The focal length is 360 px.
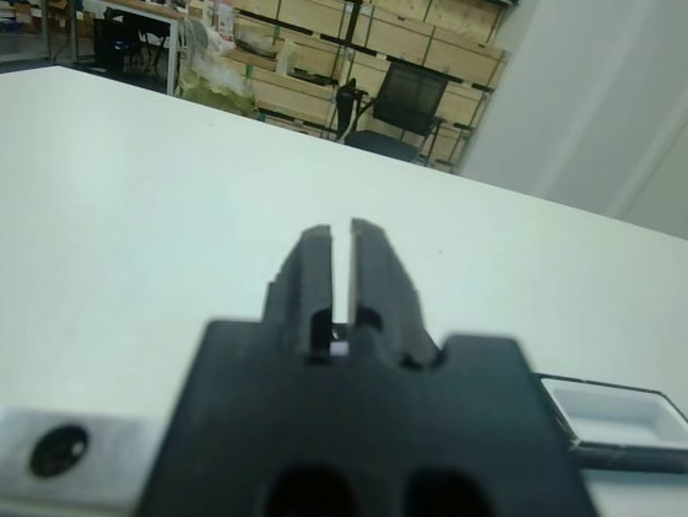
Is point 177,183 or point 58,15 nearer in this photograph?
point 177,183

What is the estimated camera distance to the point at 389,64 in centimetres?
262.2

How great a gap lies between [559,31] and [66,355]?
2.914 meters

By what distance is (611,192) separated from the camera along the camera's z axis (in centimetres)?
260.2

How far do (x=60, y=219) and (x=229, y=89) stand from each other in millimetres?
2324

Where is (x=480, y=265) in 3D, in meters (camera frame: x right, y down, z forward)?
(0.148, 0.008, 0.397)

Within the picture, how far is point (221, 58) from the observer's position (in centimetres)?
247.9

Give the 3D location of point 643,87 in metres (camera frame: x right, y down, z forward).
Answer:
(1.912, -1.091, 2.312)

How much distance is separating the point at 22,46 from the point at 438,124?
11.882ft

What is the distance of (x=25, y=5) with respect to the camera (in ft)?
10.179

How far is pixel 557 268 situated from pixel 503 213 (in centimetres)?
17.1

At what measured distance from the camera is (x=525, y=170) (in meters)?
2.603

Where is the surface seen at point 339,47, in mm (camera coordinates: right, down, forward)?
(-37, -1555, 2674)

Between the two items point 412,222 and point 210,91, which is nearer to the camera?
point 412,222

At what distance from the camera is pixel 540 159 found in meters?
2.562

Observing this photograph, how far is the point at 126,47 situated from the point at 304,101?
1.715 meters

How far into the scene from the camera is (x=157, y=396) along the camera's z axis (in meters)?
0.175

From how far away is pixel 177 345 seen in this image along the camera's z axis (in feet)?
0.667

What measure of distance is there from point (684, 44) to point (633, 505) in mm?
3139

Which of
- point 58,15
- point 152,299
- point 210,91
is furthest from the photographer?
point 58,15

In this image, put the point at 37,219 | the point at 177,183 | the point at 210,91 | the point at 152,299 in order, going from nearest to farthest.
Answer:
the point at 152,299
the point at 37,219
the point at 177,183
the point at 210,91

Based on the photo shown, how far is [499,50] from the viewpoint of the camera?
2.516 m
